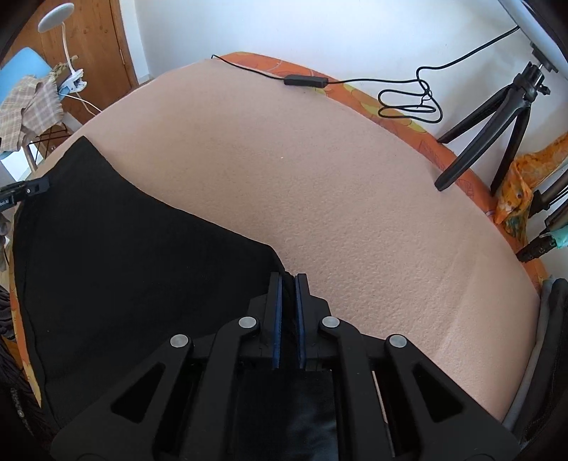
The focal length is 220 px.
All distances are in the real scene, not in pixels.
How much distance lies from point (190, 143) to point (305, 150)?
0.12 m

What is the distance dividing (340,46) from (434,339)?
0.39m

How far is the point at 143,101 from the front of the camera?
271 millimetres

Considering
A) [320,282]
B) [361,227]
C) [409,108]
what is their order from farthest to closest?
1. [409,108]
2. [361,227]
3. [320,282]

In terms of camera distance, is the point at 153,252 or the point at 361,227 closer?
the point at 153,252

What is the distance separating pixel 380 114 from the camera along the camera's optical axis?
0.26m

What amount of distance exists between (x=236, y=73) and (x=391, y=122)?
0.891ft

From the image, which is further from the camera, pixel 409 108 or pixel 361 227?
pixel 409 108

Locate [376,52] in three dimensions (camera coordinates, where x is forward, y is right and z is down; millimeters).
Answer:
(221, 133, -250)

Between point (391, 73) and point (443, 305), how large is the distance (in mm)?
300

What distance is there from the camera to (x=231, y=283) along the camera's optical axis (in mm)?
130

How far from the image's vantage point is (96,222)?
12.7 centimetres

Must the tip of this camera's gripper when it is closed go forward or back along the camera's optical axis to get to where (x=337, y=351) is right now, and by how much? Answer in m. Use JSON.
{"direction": "back", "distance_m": 0.066}

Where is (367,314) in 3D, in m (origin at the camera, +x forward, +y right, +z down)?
(0.139, 0.059, 0.063)

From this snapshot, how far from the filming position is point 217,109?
0.25 m

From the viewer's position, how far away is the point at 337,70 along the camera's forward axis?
0.935ft

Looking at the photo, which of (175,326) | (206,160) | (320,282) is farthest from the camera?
(206,160)

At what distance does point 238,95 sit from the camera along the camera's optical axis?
0.27 meters

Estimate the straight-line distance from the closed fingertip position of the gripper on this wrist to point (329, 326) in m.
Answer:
0.06

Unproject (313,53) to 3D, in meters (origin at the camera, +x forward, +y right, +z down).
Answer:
(0.288, 0.051, -0.294)

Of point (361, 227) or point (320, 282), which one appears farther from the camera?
point (361, 227)

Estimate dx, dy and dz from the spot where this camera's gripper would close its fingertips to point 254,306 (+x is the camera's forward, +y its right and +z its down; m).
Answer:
(-0.040, -0.014, -0.001)

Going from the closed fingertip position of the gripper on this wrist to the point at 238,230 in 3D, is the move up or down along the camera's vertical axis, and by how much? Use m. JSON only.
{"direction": "up", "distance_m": 0.033}

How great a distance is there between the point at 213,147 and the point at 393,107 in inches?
9.28

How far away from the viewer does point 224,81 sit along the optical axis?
0.30 m

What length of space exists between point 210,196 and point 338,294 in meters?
0.13

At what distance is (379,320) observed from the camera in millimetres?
137
